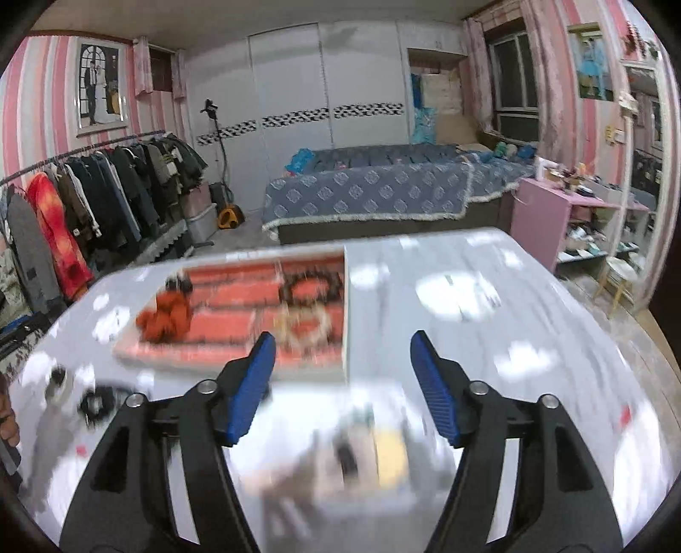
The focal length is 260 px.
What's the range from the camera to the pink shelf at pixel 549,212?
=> Roughly 1.16 meters from the viewpoint.
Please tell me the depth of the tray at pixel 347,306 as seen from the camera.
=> I'd estimate 0.30 meters.
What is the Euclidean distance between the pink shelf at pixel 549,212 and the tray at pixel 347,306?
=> That's roughly 1.56 meters.
